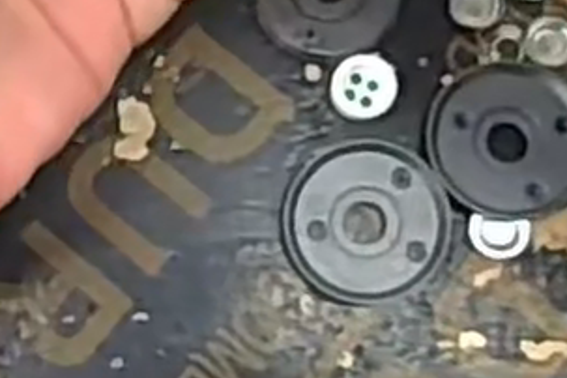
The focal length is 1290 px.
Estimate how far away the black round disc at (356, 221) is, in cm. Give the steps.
Edges: (281, 221), (451, 221)
True size ~ 4.6 cm
Size in pixels = 451 - 281 = 170 px
Depth = focal length * true size / size in pixels = 1290 * 4.6 / 170 = 34.9 cm
